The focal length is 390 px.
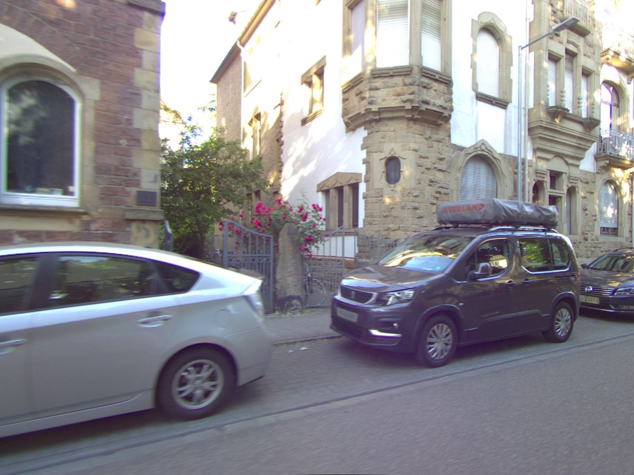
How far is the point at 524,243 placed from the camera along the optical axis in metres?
5.81

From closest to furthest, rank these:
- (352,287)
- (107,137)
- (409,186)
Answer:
(352,287), (107,137), (409,186)

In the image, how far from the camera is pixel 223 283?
3714 mm

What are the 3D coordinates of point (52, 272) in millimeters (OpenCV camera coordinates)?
(-2261, 288, 3514)

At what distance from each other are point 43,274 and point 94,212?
12.3 feet

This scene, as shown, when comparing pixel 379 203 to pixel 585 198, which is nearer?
pixel 379 203

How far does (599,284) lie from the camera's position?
802cm

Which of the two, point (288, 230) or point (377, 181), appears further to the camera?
point (377, 181)

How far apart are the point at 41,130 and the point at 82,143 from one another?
232 inches

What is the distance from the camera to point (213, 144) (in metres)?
14.4

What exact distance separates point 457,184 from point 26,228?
9515 mm

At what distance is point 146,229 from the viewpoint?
6.83 metres

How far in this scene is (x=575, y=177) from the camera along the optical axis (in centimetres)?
1326

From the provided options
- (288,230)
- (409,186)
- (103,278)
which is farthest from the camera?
(409,186)

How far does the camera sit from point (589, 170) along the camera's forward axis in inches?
539

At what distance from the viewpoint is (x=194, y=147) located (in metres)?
15.3

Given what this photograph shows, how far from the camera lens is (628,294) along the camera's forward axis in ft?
25.2

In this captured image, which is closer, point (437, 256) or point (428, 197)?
point (437, 256)

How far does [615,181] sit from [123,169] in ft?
55.7

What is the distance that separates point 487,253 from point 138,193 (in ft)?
20.6

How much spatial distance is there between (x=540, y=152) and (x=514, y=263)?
27.0 feet

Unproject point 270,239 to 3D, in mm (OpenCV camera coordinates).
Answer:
(-1068, 41, 9158)

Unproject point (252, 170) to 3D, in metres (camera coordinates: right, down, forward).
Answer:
(-2.52, -2.56, 15.67)
